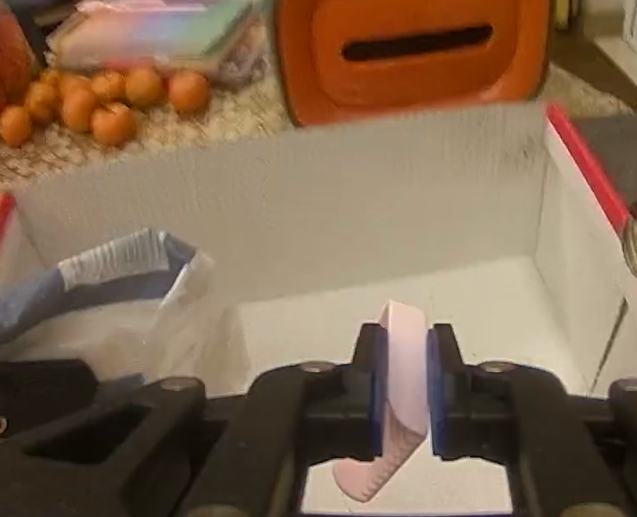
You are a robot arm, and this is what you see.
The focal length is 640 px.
camera range to the spot at <392, 74>: 40.5 centimetres.
farther target (the spot at <630, 2>, the spot at <405, 96>): The spot at <630, 2>.
distant one of the spot at <262, 121>, the spot at <208, 281>: The spot at <262, 121>.
the spot at <569, 113> depth: 45.7 centimetres.
the spot at <361, 46> distance from lens: 39.0 centimetres.
